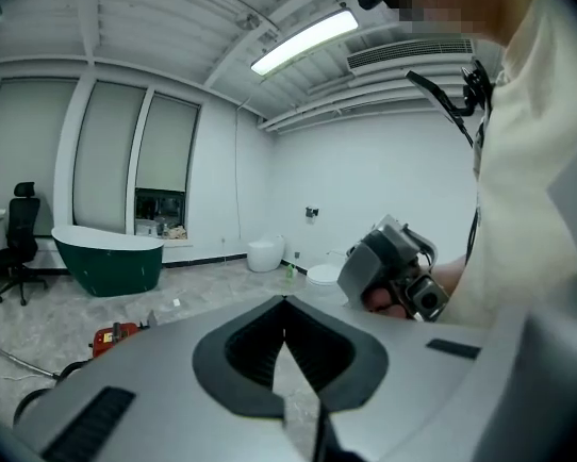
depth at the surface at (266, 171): 9.7 feet.
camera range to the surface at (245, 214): 9.3 feet.
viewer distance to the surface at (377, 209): 6.1 feet.
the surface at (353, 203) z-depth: 6.7 feet.
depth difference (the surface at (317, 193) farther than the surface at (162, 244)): 2.8 feet.
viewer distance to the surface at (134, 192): 5.3 feet.
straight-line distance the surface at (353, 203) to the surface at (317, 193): 1.9 feet.
